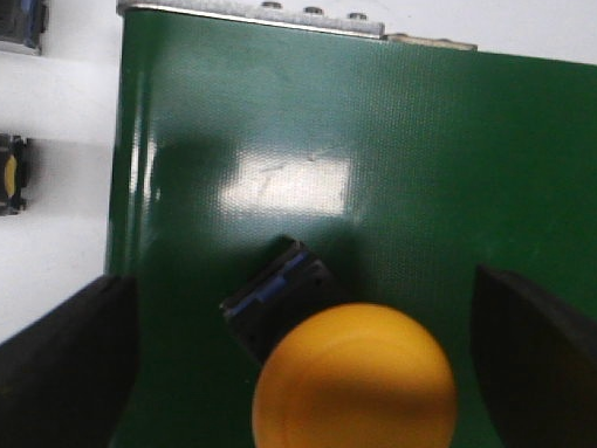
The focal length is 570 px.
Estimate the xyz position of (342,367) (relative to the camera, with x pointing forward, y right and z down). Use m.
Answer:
(0.114, 0.009, 0.028)

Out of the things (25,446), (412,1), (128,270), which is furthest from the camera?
(412,1)

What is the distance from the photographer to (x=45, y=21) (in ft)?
0.721

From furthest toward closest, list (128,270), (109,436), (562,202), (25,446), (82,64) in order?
(82,64)
(562,202)
(128,270)
(109,436)
(25,446)

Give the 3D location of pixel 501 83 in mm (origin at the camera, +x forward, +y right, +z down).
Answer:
(186, 67, -46)

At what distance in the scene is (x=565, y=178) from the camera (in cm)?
19.3

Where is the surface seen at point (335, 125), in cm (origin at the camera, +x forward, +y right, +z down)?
(17.8, 1.2, -3.1)

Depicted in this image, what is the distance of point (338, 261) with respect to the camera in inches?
7.17

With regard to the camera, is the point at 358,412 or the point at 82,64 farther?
the point at 82,64

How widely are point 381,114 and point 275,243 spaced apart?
5.3 centimetres

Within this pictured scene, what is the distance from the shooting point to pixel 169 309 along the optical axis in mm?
174

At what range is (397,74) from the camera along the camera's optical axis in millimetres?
179

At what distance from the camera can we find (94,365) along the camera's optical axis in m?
0.095

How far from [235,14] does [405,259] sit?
0.093 m

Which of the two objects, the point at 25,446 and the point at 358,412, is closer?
the point at 25,446

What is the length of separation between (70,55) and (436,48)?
0.471 feet

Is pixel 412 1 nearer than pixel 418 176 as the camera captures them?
No

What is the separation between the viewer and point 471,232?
0.189m

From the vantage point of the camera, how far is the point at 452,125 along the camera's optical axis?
184mm

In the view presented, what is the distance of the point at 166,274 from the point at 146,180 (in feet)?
0.093

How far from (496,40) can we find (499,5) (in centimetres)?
1.6

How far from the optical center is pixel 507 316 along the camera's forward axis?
0.104m

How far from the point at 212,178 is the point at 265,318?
0.045 metres
